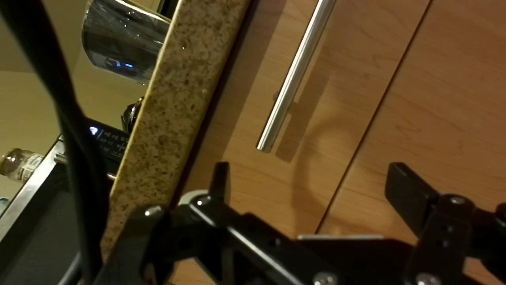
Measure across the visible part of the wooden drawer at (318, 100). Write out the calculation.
True size ≈ 12.2 cm
Opposite edges: (234, 64), (368, 122)
Size in the image = √((368 − 234)² + (122 − 64)²) = 146 px
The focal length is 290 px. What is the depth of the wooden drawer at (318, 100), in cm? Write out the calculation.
Distance from the camera = focal length × true size ÷ size in the image = 290 × 12.2 ÷ 146 = 24.2 cm
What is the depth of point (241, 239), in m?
0.087
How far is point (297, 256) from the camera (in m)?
0.078
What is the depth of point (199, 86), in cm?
19.4
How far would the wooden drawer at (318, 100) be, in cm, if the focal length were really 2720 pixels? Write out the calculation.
Distance from the camera = focal length × true size ÷ size in the image = 2720 × 12.2 ÷ 146 = 227.3 cm
